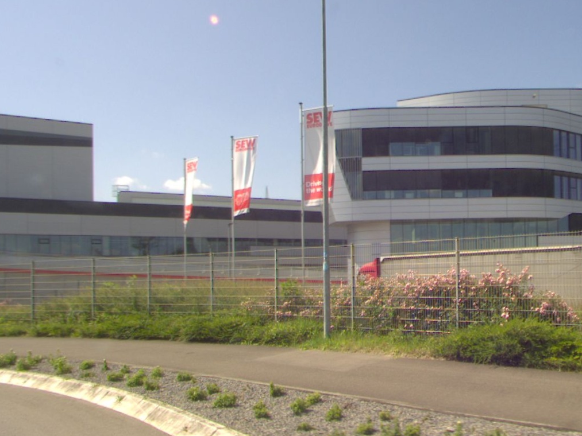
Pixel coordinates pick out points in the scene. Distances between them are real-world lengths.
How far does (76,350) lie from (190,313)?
283 cm

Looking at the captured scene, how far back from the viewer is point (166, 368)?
964 centimetres

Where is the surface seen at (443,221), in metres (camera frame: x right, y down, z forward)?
(15.60, 0.25, 56.11)

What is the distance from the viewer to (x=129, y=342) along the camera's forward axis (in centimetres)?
1369

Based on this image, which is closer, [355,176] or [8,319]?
[8,319]

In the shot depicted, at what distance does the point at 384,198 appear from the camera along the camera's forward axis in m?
54.8

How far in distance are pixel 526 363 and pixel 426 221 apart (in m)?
49.6

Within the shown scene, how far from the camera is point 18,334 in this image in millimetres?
17180

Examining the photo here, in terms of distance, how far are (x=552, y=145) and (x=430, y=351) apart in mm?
51382

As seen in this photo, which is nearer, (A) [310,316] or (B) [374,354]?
(B) [374,354]

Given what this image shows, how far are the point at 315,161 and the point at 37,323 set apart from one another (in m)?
12.5

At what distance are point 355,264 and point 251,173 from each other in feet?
65.6

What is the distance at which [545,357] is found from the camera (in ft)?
25.5

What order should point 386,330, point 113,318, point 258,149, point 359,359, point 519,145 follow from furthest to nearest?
1. point 519,145
2. point 258,149
3. point 113,318
4. point 386,330
5. point 359,359

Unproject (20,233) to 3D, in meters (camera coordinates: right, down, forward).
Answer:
(-33.71, 2.13, 78.38)

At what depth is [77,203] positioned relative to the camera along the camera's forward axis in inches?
3191

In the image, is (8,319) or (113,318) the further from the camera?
(8,319)

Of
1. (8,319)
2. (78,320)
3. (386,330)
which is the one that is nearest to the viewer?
(386,330)

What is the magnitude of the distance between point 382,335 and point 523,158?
157 feet

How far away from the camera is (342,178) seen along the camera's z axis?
56.0 m

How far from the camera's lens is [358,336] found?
1079 centimetres

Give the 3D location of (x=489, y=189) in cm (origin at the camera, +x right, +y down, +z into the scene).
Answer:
(1933, -274, 5299)

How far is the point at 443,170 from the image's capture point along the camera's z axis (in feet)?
177
